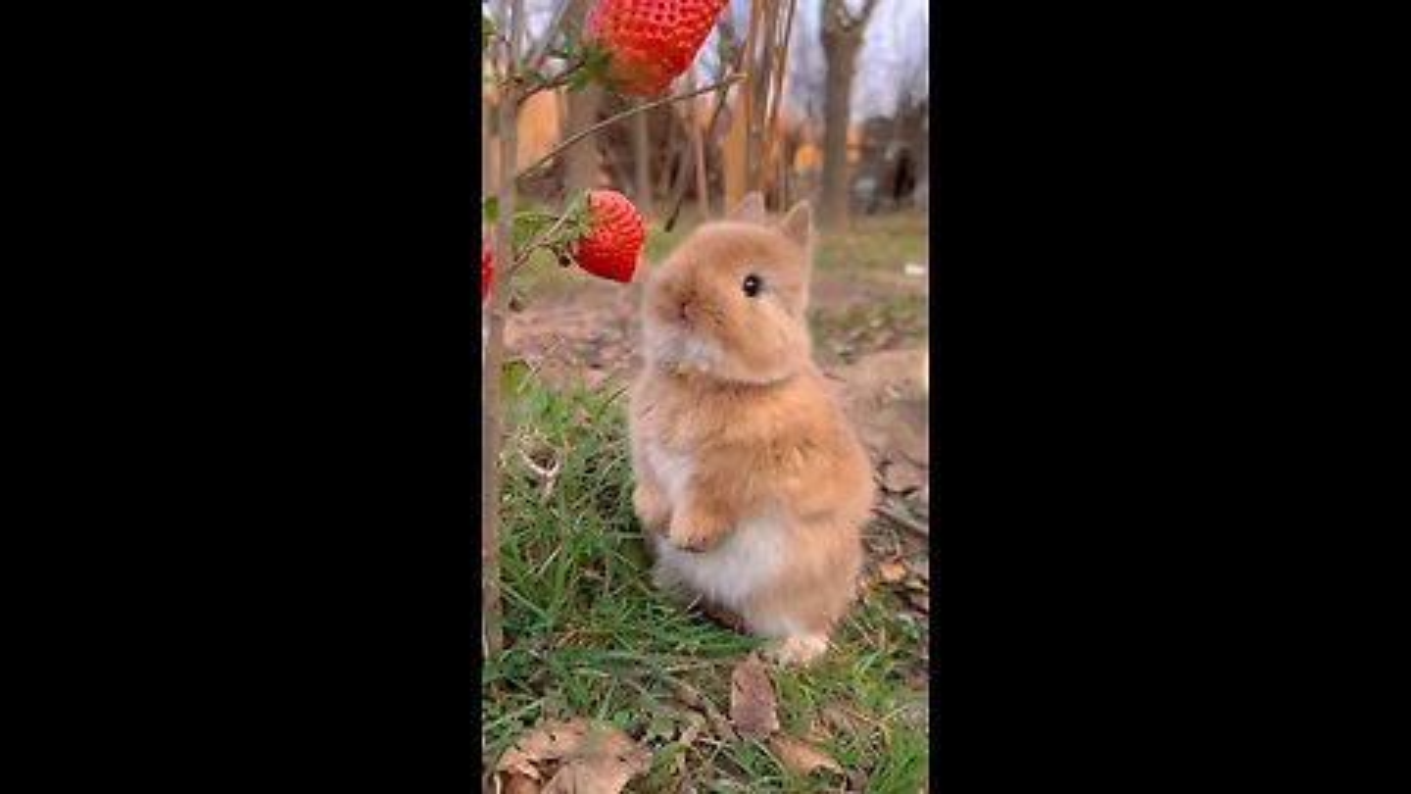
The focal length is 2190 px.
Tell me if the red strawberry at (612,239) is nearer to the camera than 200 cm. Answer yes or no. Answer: yes
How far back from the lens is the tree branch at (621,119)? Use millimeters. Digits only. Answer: 777
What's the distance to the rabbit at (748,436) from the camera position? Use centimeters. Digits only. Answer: 82.0
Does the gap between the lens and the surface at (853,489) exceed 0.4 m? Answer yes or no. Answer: yes
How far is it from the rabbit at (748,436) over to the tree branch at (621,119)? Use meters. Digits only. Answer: 0.130
